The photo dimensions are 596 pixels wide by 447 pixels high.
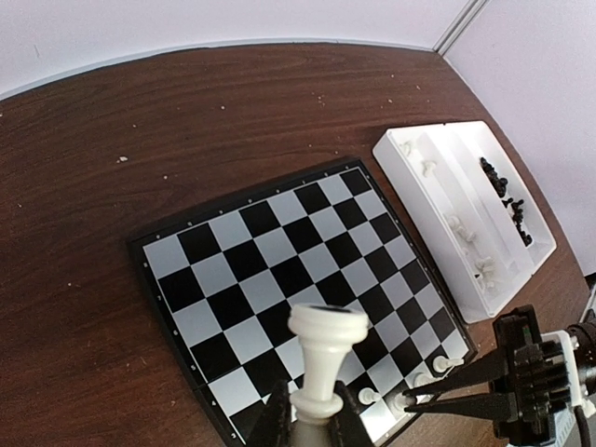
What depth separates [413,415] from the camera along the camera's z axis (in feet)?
0.867

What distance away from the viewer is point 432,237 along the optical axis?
362 millimetres

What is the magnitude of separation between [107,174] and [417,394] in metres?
0.345

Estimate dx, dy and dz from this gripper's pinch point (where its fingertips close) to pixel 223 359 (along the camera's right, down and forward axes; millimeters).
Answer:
(-69, 51, 142)

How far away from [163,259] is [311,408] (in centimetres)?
22.2

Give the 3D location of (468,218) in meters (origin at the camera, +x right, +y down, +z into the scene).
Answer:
(0.229, -0.020, 0.402)

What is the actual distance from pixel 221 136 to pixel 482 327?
0.406 meters

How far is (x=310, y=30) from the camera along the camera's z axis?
49.7 cm

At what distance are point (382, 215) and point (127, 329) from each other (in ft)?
0.940

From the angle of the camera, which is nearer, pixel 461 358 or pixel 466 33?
pixel 461 358

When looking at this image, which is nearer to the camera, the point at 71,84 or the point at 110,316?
the point at 110,316

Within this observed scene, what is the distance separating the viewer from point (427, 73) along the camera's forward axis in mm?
587

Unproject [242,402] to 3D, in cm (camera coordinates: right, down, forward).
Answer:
(-5.2, 13.8, 22.5)

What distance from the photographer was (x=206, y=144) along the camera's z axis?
13.01 inches

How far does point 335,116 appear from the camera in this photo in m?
0.417

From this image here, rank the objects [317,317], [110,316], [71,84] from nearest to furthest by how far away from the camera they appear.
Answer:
[317,317]
[110,316]
[71,84]

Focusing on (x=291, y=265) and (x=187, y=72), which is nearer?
(x=291, y=265)

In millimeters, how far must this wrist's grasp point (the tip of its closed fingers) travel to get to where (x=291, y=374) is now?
169

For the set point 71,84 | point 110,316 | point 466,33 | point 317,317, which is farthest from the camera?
point 466,33

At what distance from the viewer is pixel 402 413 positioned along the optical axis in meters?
0.261

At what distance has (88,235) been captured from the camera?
0.248 meters

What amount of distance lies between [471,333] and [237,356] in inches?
11.30

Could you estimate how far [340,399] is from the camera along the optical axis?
0.251 feet

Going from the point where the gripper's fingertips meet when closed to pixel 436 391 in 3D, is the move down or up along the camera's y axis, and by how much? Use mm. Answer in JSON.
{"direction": "down", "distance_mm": 56}

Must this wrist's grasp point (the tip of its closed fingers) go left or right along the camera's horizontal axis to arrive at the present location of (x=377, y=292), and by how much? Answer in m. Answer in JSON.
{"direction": "right", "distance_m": 0.070}

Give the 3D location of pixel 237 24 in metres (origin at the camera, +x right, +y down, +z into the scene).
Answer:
(-0.110, -0.333, 0.420)

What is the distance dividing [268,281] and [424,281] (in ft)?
0.577
